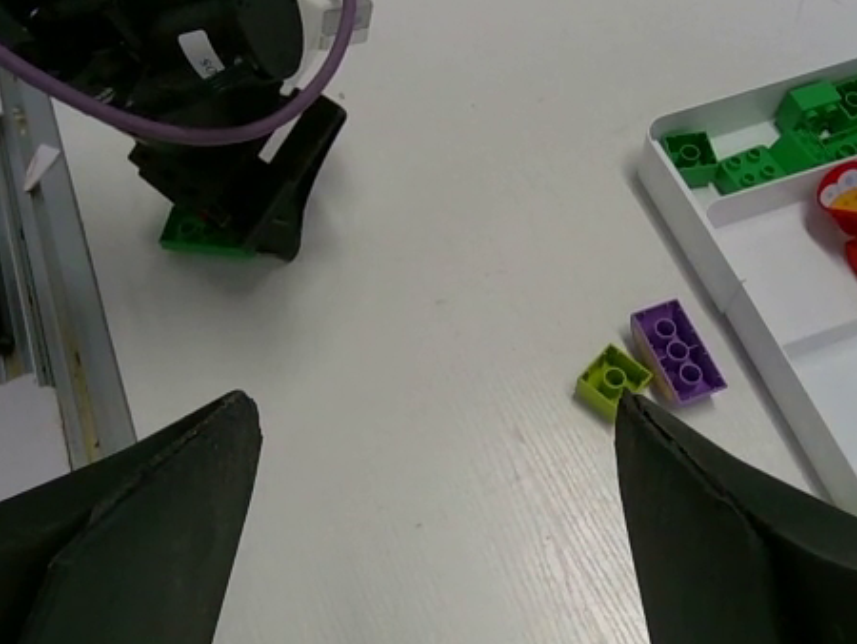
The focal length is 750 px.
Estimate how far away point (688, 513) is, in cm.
10.2
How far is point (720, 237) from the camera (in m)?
0.50
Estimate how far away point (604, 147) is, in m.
0.55
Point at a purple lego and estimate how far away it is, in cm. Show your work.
Location: (677, 355)
Opposite edges: (649, 309), (699, 399)
Apparent size = sqrt((699 - 649)^2 + (399 - 309)^2) = 103 px
True size: about 6.2 cm
Depth = focal length * true size / apparent size = 750 * 6.2 / 103 = 45.1 cm
